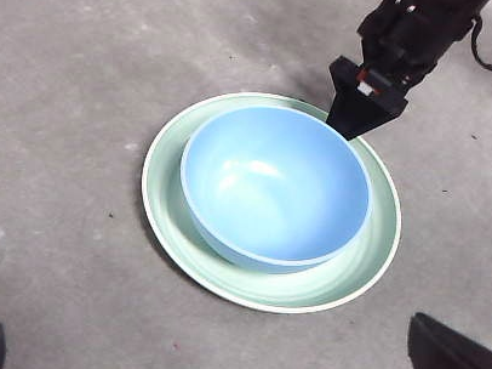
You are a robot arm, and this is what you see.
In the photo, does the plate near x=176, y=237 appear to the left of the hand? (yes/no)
yes
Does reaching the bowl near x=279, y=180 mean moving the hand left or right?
right
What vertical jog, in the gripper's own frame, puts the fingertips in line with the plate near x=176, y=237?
3.7 in down
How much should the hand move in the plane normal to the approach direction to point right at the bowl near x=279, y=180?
2.2 in right, then 2.9 in down
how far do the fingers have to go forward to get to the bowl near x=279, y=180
12.8 in
